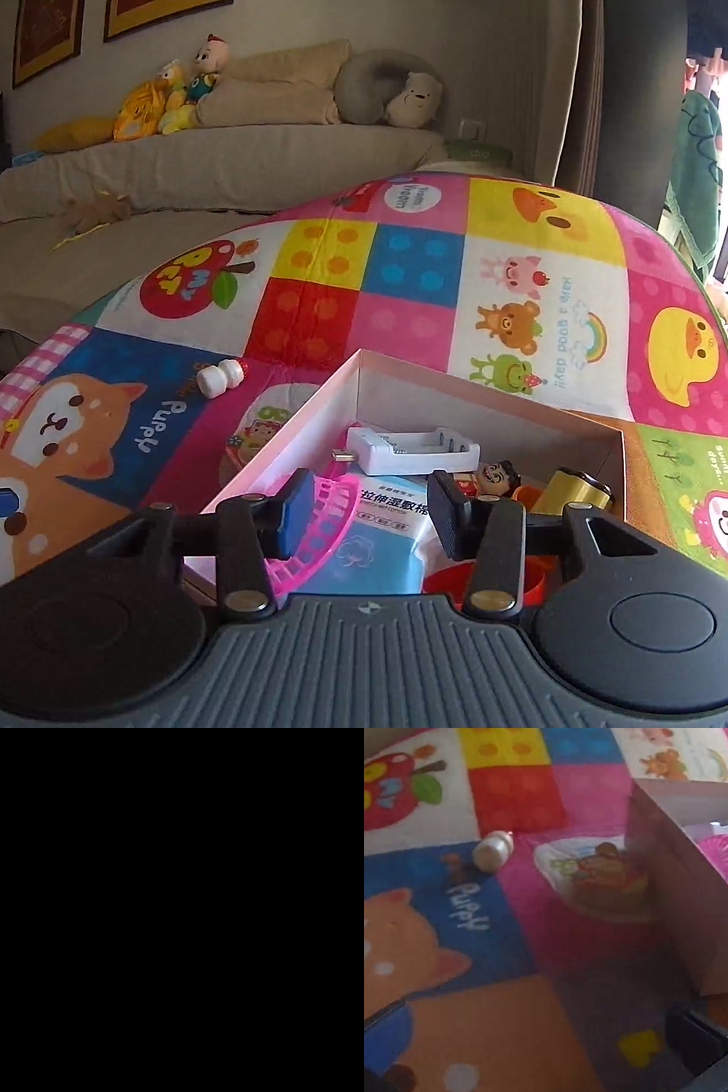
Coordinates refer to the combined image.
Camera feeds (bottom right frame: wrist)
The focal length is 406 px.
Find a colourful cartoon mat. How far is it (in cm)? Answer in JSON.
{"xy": [514, 778], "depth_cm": 42.9}
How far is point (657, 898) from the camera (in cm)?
28.2
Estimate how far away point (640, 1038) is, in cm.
19.1
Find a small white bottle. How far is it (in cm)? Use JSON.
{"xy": [493, 849], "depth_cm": 32.4}
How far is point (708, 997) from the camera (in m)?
0.210
